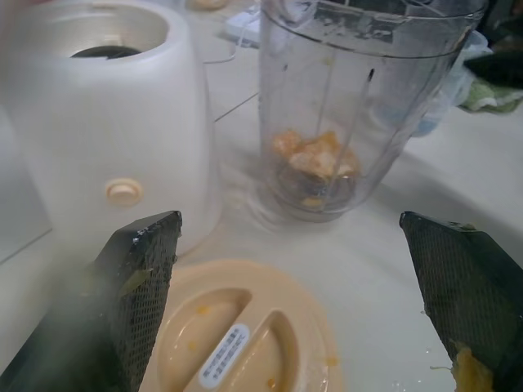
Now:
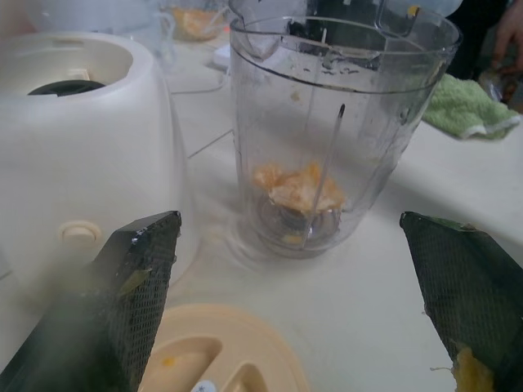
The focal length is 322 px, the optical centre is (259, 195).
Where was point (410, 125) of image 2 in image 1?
[431, 91]
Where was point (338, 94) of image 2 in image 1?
[367, 59]
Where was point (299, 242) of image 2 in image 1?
[319, 206]
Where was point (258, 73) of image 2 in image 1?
[290, 39]
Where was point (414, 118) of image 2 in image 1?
[437, 84]
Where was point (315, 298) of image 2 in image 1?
[333, 257]
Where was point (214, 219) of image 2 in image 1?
[234, 185]
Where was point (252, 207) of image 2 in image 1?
[274, 172]
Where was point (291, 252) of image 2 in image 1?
[309, 215]
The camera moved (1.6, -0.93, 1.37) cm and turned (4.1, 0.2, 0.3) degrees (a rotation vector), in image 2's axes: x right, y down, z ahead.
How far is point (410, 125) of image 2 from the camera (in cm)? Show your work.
Match in image 1: (431, 91)
Lens distortion: small
Without the rotation = (431, 91) rotated by (-4.1, -0.2, -0.3) degrees = (426, 115)
Parallax in x = 426 − 410 = 16 px
Pixels from centre = 426 − 259 = 167 px
Depth = (focal length × move right − pixels from centre × move ahead) ÷ parallax = (322 × 1.6 − 167 × 1.37) ÷ 16 = (515.2 − 228.79) ÷ 16 = 286.41 ÷ 16 = 17.9 cm
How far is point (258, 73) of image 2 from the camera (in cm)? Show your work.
Match in image 1: (290, 39)
Lens distortion: small
Without the rotation = (290, 39) rotated by (-4.1, -0.2, -0.3) degrees = (287, 66)
Parallax in x = 287 − 258 = 29 px
Pixels from centre = 287 − 259 = 28 px
Depth = (focal length × move right − pixels from centre × move ahead) ÷ parallax = (322 × 1.6 − 28 × 1.37) ÷ 29 = (515.2 − 38.36) ÷ 29 = 476.84 ÷ 29 = 16.4 cm
